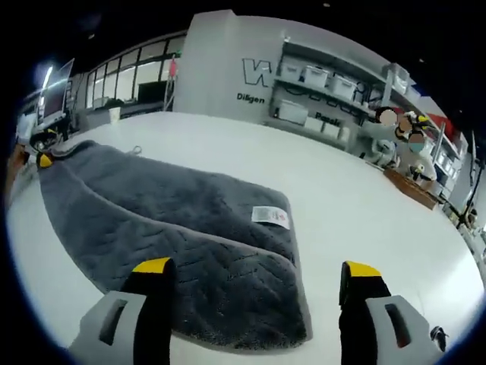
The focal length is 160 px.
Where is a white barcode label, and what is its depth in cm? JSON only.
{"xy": [269, 214], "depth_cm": 20.5}
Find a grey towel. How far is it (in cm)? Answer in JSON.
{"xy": [124, 209], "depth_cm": 15.5}
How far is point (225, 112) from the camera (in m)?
2.45
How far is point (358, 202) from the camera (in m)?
0.31
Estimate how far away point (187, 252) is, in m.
0.13
